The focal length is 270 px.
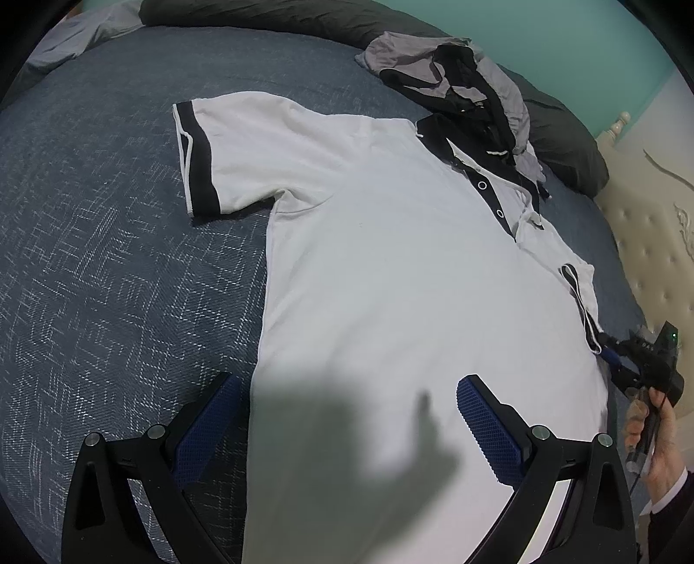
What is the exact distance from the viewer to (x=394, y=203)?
21.5 cm

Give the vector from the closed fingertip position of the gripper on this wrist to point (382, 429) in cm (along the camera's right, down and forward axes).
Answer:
(1.8, 4.1, 0.2)

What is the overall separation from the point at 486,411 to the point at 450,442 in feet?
0.27

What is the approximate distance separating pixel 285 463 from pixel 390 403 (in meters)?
0.07

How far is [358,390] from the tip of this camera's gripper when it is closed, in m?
0.02

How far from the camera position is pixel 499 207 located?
0.30 metres

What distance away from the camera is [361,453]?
4.82 inches

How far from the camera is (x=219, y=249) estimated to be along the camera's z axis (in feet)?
0.48

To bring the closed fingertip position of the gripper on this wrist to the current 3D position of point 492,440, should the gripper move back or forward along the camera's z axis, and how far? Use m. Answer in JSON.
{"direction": "back", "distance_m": 0.058}

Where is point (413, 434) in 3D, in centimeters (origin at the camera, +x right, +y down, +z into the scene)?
(3.7, 8.3, 13.6)

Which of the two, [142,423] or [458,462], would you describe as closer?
[142,423]

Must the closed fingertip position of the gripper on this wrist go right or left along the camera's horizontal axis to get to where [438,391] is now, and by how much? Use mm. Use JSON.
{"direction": "right", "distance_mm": 56}

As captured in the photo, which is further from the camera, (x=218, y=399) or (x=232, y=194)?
(x=232, y=194)

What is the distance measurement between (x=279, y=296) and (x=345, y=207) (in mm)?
87

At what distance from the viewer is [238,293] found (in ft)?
0.46

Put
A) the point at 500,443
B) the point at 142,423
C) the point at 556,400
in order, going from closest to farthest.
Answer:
1. the point at 500,443
2. the point at 142,423
3. the point at 556,400

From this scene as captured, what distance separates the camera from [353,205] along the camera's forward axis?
7.61 inches

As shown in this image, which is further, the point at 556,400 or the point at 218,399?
the point at 556,400

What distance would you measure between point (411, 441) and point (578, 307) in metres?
0.34

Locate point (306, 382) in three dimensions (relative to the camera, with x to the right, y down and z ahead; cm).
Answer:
(-2.2, 4.6, 13.0)

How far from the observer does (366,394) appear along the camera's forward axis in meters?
0.14

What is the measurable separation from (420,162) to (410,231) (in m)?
0.12

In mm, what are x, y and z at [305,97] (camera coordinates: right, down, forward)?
(-58, -254, 278)

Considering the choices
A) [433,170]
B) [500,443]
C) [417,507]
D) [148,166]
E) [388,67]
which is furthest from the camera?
[388,67]

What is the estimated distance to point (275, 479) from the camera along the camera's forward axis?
0.10 m

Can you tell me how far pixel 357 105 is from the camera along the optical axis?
316 mm

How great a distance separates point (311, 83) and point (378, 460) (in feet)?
1.48
